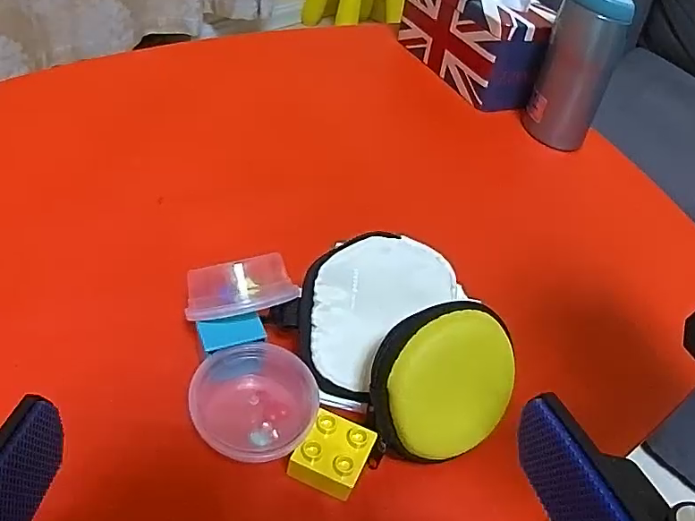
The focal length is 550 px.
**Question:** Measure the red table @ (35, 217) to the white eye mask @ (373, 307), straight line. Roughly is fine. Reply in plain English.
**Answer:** It's about 24 cm.

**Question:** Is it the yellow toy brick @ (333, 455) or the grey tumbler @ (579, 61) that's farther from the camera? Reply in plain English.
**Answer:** The grey tumbler is the more distant one.

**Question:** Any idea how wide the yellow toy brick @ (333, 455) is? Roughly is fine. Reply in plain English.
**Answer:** Just about 3 cm.

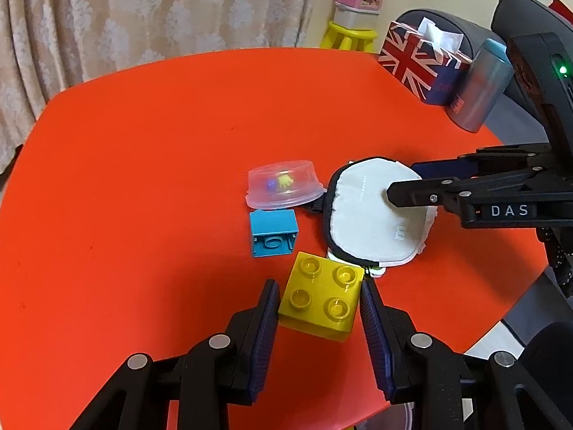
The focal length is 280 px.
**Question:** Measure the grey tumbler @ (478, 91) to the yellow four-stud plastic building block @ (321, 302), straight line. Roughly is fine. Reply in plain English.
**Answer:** It's about 41 cm.

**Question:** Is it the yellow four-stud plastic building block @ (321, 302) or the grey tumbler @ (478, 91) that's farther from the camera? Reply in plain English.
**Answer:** The grey tumbler is the more distant one.

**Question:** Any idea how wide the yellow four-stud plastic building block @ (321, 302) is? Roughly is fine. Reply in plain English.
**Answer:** Just about 3 cm.

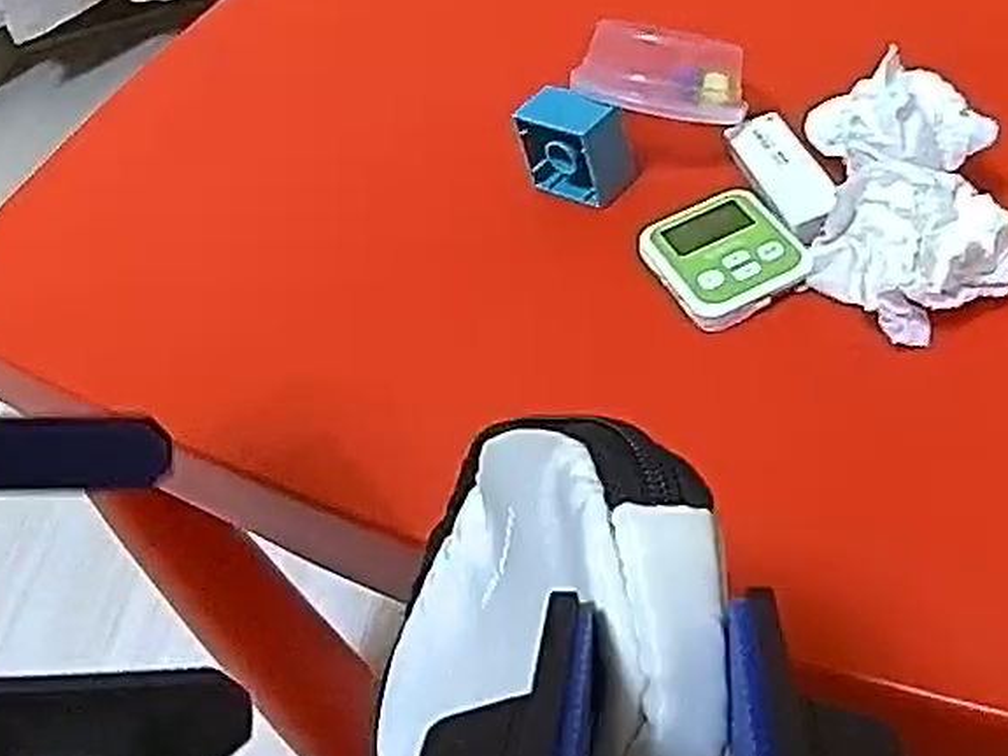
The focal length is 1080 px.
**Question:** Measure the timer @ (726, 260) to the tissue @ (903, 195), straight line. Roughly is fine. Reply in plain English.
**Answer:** It's about 6 cm.

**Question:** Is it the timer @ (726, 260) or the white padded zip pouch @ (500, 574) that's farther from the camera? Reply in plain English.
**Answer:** The timer is the more distant one.

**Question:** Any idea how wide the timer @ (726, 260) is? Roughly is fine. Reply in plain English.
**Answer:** Just about 4 cm.

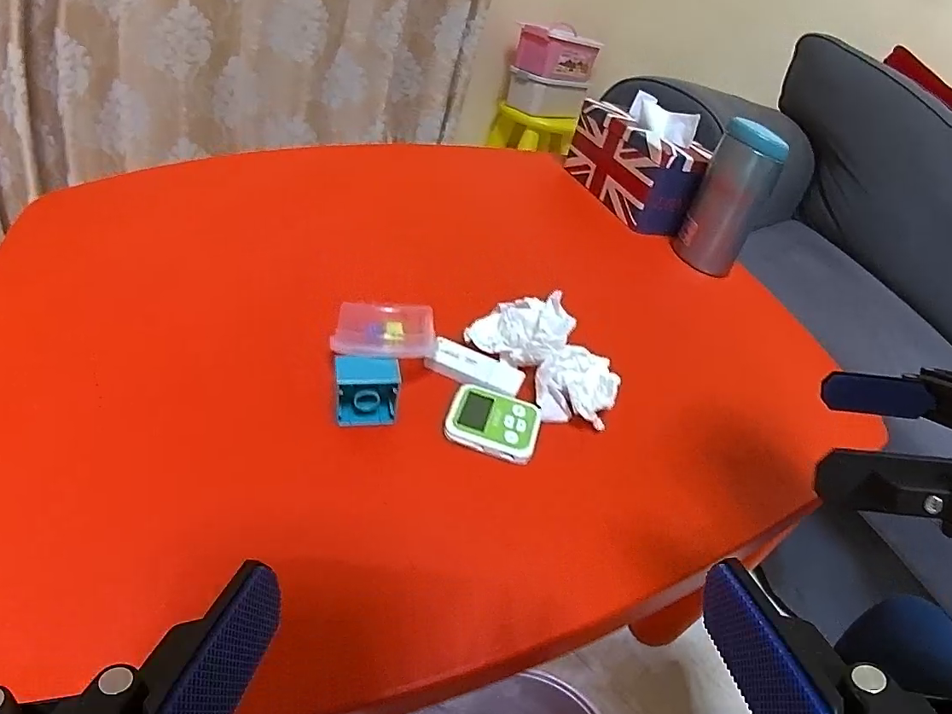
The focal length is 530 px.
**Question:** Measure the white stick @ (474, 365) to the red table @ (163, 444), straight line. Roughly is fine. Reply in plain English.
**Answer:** It's about 18 cm.

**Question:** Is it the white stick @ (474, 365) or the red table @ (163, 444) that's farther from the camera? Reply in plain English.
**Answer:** The white stick is the more distant one.

